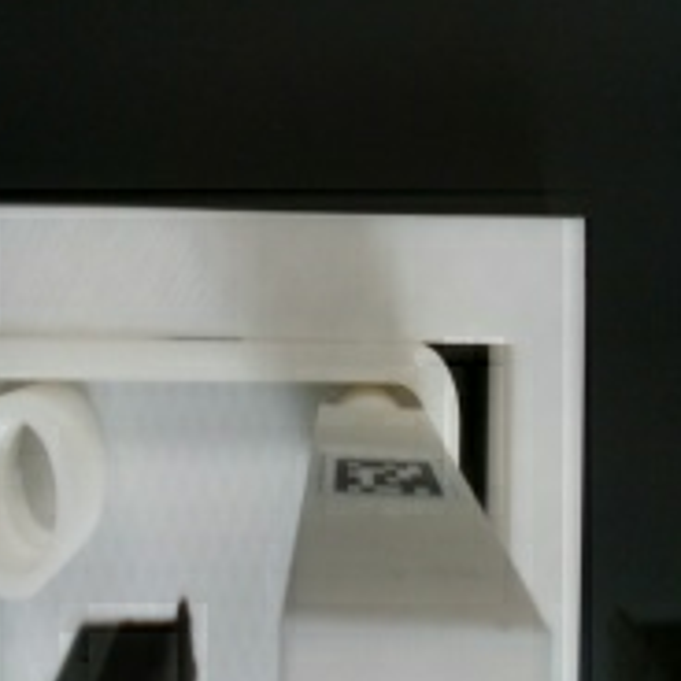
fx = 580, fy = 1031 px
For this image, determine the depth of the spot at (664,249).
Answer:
Approximately 18.8 cm.
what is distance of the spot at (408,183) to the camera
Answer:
Approximately 18.9 cm.
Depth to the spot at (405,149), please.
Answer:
Approximately 18.9 cm.
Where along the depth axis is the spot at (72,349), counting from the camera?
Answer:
Approximately 16.7 cm.
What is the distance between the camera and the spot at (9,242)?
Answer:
Approximately 16.6 cm.
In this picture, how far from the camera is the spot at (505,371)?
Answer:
Approximately 16.8 cm.
